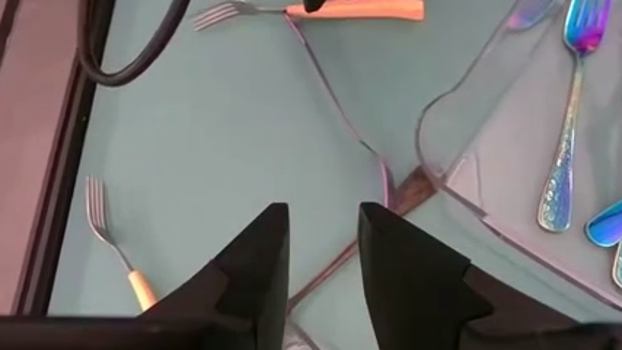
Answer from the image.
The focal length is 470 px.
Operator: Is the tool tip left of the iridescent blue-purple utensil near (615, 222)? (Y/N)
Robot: Y
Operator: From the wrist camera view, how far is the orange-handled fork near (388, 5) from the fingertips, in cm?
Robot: That's about 29.3 centimetres.
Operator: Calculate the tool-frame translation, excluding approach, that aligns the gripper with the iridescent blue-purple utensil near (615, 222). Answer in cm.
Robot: You'd move 18.4 centimetres to the right and 8.2 centimetres down.
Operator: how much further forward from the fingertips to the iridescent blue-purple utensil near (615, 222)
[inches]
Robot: Estimated 5.6 inches.
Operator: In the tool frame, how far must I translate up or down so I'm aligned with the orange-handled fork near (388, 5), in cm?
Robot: The gripper's vertical error to the orange-handled fork near (388, 5), expressed in its own frame, is 2.8 centimetres up.
